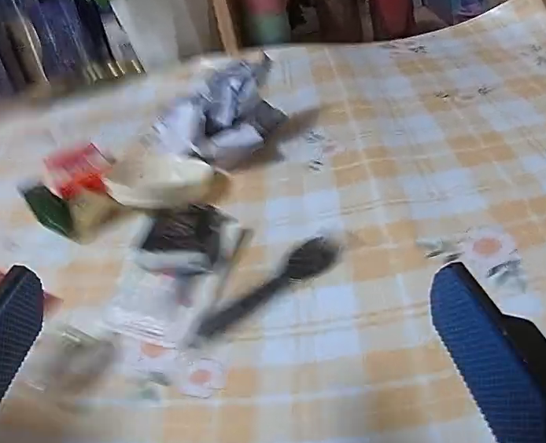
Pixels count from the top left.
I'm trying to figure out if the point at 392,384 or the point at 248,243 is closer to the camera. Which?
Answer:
the point at 392,384
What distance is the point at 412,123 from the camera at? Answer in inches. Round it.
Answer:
17 inches
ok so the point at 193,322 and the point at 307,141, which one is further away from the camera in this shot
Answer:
the point at 307,141
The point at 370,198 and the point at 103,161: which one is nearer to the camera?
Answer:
the point at 370,198
